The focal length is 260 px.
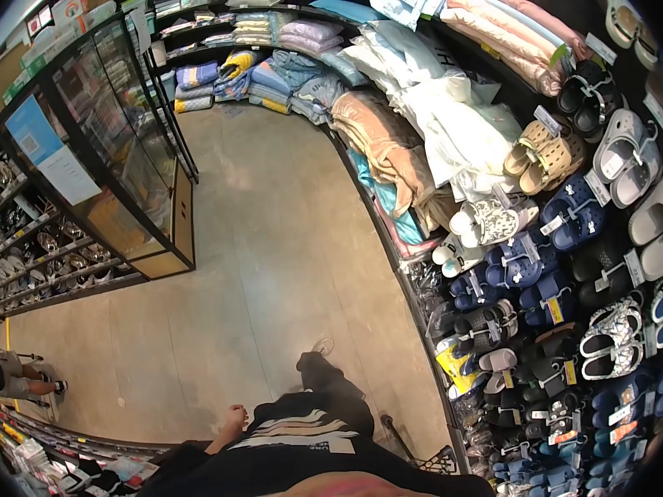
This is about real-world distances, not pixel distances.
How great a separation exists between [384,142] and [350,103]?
0.46 m

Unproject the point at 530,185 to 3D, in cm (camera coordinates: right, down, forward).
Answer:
(71.8, -21.8, 68.5)

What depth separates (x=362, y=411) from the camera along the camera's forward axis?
0.58 m

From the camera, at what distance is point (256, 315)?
62.23 inches

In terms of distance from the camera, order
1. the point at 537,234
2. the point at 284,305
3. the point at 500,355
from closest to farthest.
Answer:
the point at 537,234 < the point at 500,355 < the point at 284,305

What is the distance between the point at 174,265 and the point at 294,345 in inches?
37.16

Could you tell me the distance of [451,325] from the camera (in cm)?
140.7

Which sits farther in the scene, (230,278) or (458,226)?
(230,278)

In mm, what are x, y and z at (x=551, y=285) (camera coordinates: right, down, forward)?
(936, 166, 767)

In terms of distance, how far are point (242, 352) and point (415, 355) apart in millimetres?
1127

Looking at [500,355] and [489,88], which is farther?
[500,355]

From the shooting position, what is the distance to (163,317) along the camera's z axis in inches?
57.16

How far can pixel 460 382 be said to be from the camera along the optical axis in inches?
50.84

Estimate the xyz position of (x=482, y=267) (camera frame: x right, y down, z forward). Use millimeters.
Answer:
(805, 106, 1187)

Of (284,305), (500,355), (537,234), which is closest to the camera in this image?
(537,234)

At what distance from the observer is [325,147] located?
7.341ft

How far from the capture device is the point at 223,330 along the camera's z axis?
58.39 inches

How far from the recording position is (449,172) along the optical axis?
903 millimetres

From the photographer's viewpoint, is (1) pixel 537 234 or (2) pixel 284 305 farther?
(2) pixel 284 305

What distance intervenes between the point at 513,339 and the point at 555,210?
30.44 inches

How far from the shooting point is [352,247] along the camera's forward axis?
1.83 m

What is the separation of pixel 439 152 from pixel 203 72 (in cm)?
280.8

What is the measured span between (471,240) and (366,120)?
41.80 inches
